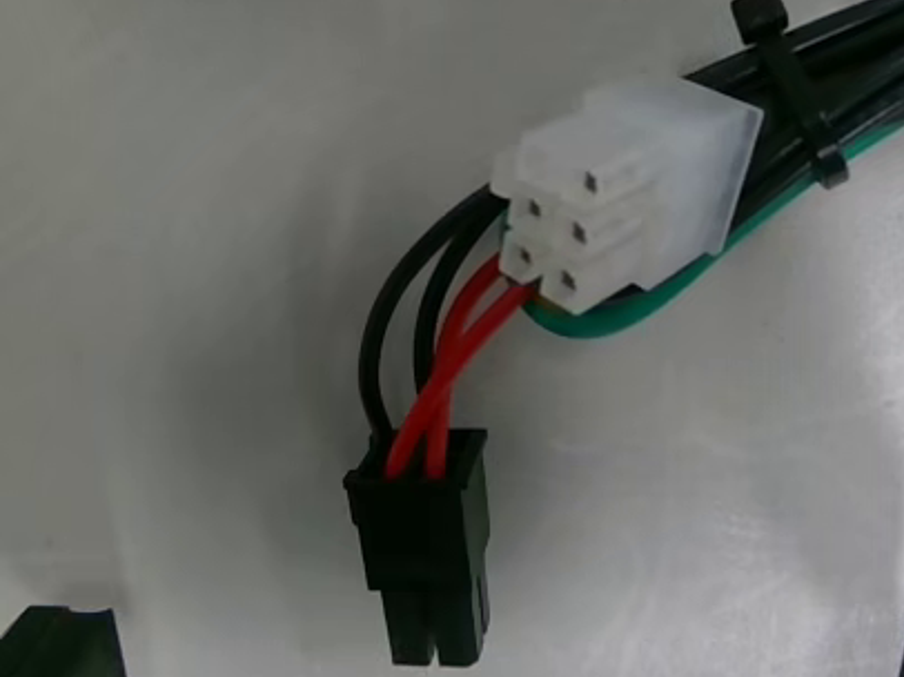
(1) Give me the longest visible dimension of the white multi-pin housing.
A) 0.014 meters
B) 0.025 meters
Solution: B
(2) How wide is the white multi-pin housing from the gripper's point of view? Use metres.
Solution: 0.017 meters
